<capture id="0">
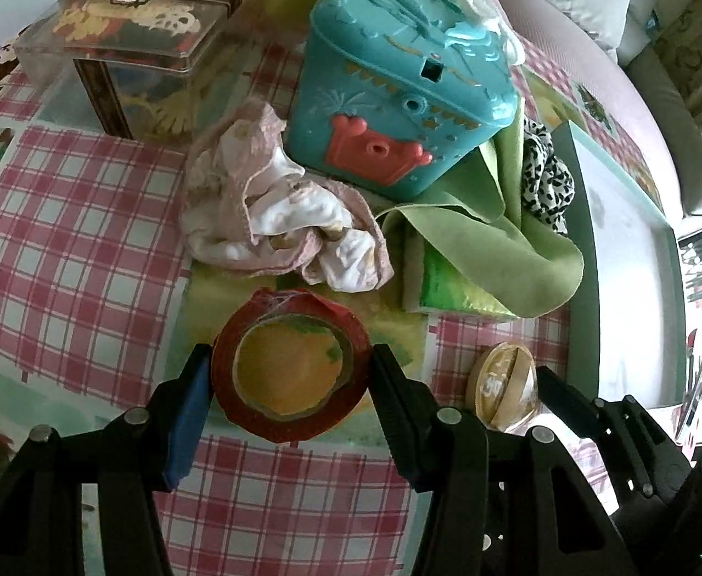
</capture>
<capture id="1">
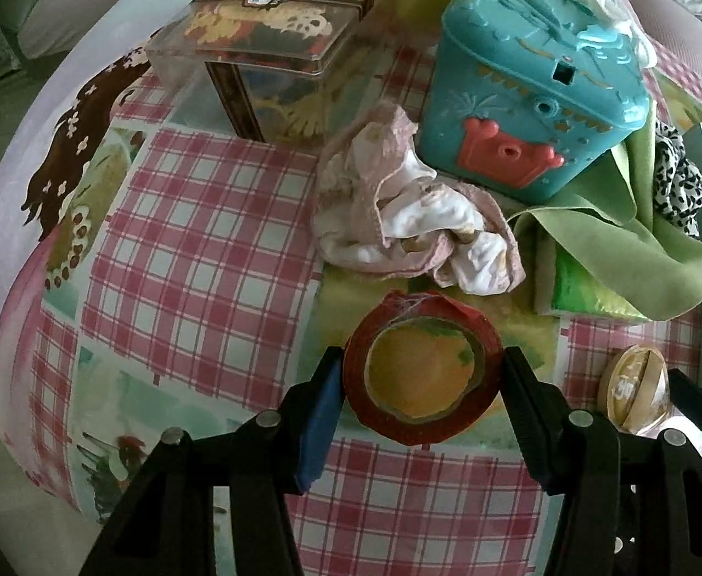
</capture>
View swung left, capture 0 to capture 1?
Yes.
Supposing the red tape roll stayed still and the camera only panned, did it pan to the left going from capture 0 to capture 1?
Yes.
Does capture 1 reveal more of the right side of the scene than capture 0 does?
No.
